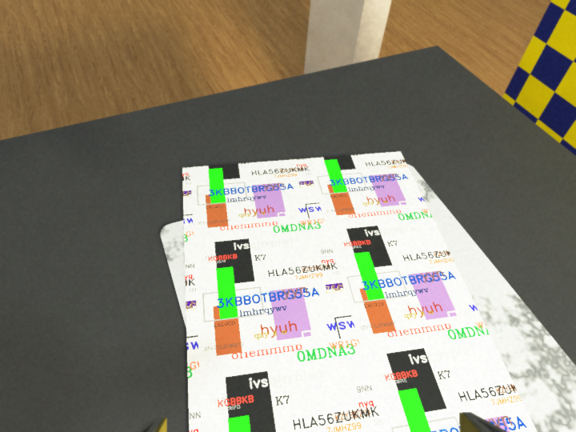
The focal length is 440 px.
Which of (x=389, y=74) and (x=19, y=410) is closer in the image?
(x=19, y=410)

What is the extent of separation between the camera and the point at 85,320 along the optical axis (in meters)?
0.304

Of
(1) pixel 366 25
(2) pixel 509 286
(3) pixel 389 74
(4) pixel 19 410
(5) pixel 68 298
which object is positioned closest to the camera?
(4) pixel 19 410

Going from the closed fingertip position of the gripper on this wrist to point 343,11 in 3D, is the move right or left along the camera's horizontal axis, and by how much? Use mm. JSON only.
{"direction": "right", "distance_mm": 193}

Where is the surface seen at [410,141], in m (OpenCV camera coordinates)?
(0.124, -0.076, 0.448)

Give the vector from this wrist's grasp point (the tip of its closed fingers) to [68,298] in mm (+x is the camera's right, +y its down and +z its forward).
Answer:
(-163, -1, 190)

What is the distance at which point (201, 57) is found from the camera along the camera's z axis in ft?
6.828

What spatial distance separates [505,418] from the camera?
276 mm

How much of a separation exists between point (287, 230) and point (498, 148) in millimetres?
244

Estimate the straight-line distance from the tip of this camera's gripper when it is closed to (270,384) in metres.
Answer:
0.166

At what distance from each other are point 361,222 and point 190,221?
0.142 metres

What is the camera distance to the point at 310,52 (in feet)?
6.283

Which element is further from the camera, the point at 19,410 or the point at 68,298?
the point at 68,298

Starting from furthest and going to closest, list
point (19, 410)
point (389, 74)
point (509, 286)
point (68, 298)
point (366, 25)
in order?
point (366, 25)
point (389, 74)
point (509, 286)
point (68, 298)
point (19, 410)

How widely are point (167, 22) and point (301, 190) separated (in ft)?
7.264

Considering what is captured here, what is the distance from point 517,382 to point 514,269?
0.313 ft

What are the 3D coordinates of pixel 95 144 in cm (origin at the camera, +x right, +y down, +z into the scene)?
(-18.2, -6.8, 41.8)

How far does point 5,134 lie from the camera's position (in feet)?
5.462

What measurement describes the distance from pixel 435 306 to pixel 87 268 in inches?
10.24

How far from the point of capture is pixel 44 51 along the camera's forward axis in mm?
2036

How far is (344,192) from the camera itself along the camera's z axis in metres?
0.394

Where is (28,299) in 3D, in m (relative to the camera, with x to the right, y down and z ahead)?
(-0.183, 0.059, 0.312)

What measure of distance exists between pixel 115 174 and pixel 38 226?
0.077 metres

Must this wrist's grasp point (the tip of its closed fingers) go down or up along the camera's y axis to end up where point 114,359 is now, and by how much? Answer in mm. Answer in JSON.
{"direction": "down", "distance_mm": 33}

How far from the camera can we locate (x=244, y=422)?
0.266 metres

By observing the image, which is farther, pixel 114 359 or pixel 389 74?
pixel 389 74

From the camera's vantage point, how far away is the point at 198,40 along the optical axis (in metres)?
2.177
